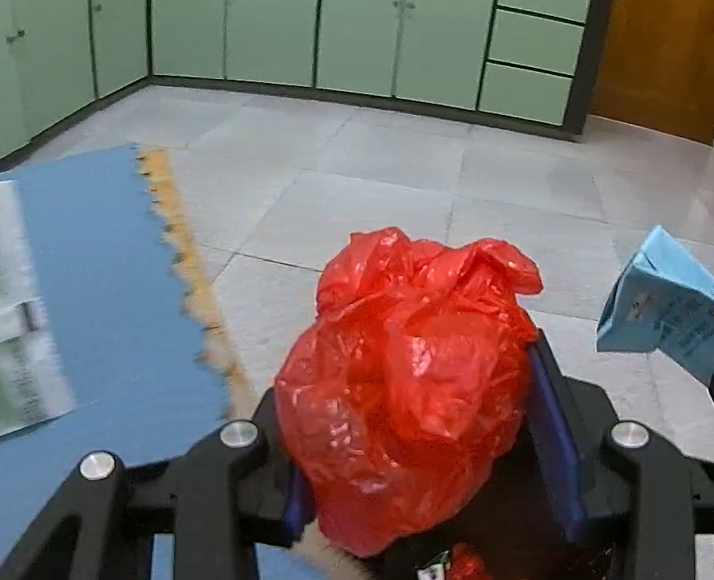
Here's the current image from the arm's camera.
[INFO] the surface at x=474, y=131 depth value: 1.89 metres
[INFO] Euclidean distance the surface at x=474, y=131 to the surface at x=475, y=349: 1.97 metres
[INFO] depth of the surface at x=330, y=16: 1.82 metres
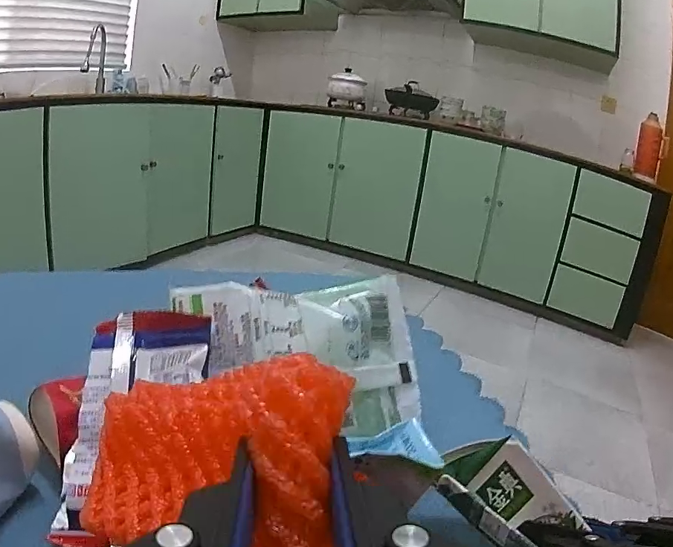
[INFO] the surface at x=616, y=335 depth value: 1.90 metres
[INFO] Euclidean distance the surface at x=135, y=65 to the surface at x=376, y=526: 2.62 metres
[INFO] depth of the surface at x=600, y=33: 1.69 metres
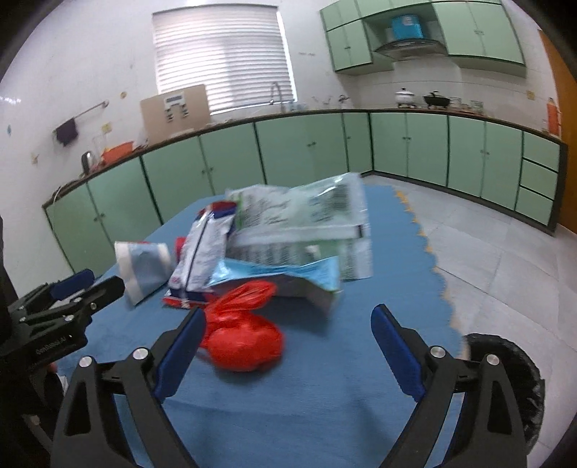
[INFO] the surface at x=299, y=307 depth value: 0.21 metres
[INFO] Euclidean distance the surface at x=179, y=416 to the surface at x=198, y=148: 1.57 metres
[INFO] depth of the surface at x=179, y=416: 0.12 metres
